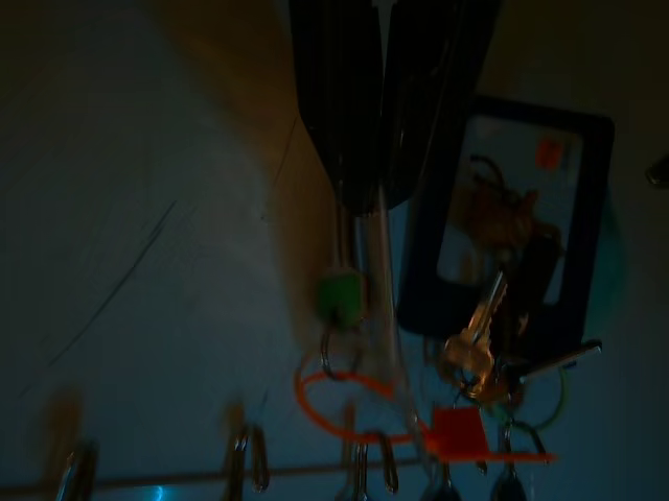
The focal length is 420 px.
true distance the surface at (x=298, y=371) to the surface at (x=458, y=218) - 0.08 meters.
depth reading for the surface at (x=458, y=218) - 0.15 meters.
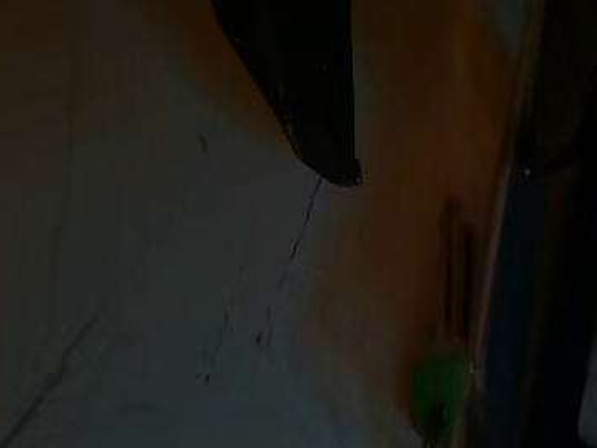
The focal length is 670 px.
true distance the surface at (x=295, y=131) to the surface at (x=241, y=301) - 0.05 meters.
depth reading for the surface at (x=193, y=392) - 0.13 meters.
